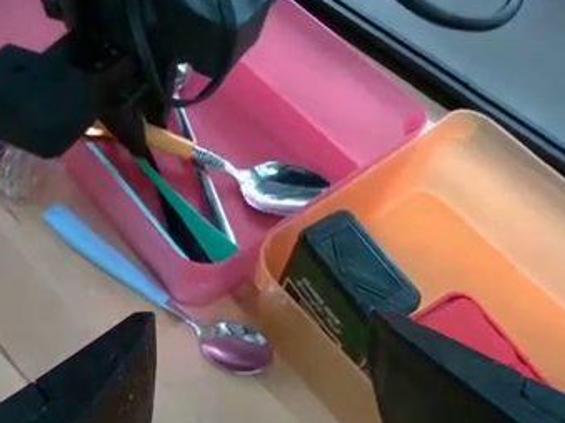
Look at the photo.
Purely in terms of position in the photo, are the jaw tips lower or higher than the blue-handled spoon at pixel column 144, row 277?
lower
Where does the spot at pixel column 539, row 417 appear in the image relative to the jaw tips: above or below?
below
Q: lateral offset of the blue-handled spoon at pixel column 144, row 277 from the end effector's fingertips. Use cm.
5.6 centimeters to the left
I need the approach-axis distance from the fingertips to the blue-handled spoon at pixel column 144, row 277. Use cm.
19.0 centimeters
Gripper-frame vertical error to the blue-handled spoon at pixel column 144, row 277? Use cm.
6.9 centimeters down
